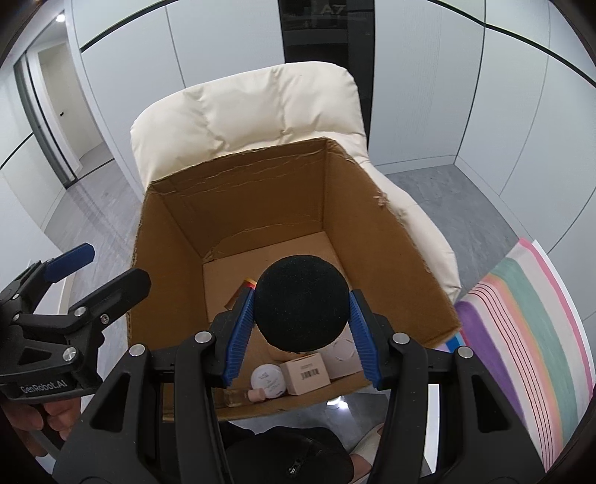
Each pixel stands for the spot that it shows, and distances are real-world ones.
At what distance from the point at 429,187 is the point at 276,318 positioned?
1301 millimetres

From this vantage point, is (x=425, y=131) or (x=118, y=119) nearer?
(x=118, y=119)

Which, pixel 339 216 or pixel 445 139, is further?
pixel 445 139

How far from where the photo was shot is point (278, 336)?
10.6 centimetres

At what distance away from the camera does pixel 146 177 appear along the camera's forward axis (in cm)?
37.7

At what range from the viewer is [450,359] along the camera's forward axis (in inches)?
2.52

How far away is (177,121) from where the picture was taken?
37.4 cm

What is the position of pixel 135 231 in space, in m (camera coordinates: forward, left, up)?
(1.120, 0.976, 0.022)

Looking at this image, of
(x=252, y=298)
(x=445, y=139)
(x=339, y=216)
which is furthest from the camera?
(x=445, y=139)

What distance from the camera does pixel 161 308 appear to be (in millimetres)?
221

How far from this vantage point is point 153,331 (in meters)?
0.186

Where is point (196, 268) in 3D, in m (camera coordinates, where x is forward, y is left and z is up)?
(0.390, 0.187, -0.062)

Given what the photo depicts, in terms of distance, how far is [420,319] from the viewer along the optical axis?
19.3 cm

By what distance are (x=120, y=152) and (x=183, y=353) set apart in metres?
1.018

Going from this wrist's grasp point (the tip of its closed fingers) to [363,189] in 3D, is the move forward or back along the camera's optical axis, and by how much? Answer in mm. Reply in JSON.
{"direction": "forward", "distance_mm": 127}

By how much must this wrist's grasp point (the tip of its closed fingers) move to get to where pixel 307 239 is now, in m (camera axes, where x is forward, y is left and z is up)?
(0.328, -0.016, 0.028)

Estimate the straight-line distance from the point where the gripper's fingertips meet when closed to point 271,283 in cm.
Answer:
2.2

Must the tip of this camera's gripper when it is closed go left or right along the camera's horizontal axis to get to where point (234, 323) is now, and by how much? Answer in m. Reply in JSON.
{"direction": "left", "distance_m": 0.027}

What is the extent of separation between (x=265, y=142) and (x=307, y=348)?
1.504ft

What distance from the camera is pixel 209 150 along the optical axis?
43.4 cm

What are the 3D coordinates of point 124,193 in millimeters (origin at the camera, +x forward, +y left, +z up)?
(1399, 1367, 324)

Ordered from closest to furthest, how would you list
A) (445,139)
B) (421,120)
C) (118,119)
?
(118,119)
(421,120)
(445,139)

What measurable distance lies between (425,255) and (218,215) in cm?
33.8

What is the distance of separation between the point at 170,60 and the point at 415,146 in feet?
4.055

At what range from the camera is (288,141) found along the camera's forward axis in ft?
1.598

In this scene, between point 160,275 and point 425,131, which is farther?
point 425,131
